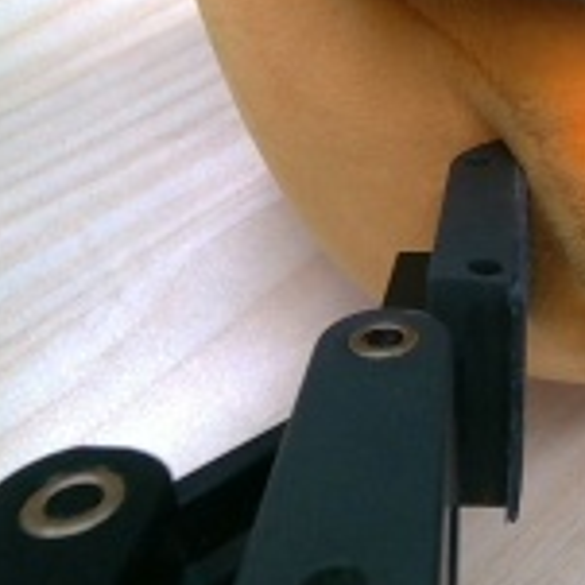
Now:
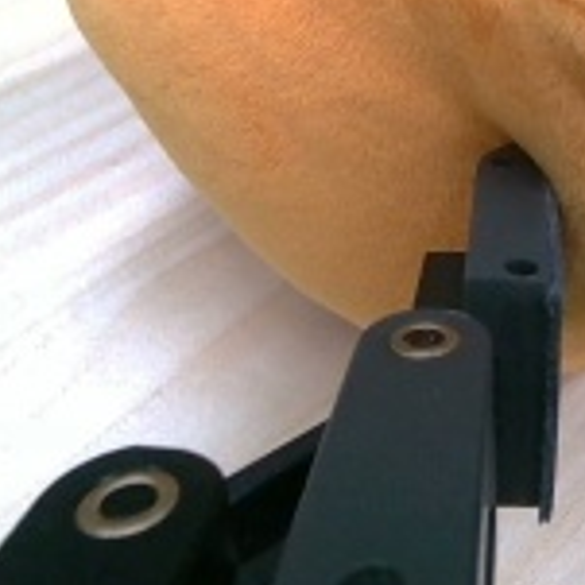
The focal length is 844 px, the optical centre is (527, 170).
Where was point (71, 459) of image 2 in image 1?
[141, 395]
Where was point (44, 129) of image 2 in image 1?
[116, 106]
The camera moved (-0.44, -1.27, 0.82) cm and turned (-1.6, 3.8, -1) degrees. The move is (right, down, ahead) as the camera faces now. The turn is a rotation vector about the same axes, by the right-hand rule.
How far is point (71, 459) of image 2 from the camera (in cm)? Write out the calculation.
Match in image 1: (141, 395)
Lens distortion: small
Corrected for the turn = (141, 395) rotated by (1.6, -3.8, 1) degrees = (70, 370)
Disparity in y = 370 − 459 = -89 px
Pixels from centre = 370 − 170 = 200 px
Depth = (focal length × move down − pixels from centre × move ahead) / disparity = (844 × (-1.27) − 200 × 0.82) / (-89) = (-1071.88 − 164) / (-89) = -1235.88 / (-89) = 13.9 cm
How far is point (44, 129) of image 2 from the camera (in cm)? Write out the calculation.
Match in image 1: (116, 106)
Lens distortion: small
Corrected for the turn = (116, 106) rotated by (1.6, -3.8, 1) degrees = (45, 72)
Disparity in y = 72 − 129 = -57 px
Pixels from centre = 72 − 170 = -98 px
Depth = (focal length × move down − pixels from centre × move ahead) / disparity = (844 × (-1.27) − (-98) × 0.82) / (-57) = (-1071.88 − (-80.36)) / (-57) = -991.52 / (-57) = 17.4 cm
